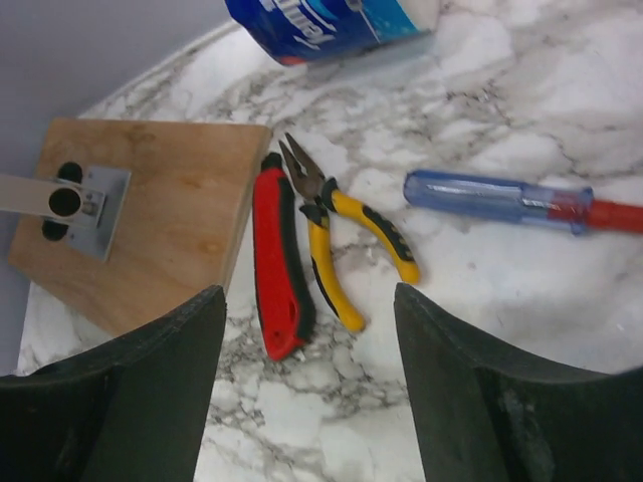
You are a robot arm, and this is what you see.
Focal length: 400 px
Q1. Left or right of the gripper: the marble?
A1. right

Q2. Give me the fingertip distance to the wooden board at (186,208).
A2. 24.3cm

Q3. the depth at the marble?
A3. 22.5cm

